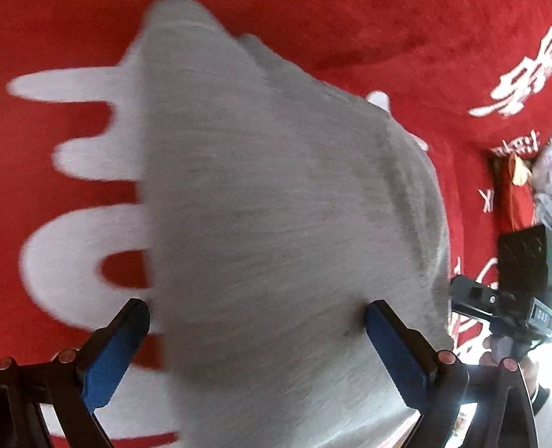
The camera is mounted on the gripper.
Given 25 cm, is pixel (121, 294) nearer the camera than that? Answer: Yes.
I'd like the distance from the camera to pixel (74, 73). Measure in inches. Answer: It's 3.6 in away.
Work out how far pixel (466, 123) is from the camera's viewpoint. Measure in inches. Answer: The depth is 9.3 in.
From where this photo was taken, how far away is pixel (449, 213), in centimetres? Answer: Pixel (449, 213) sits about 30.8 cm away.
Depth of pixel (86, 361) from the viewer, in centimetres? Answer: About 5.5 cm from the camera.
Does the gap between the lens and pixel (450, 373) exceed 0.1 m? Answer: No.
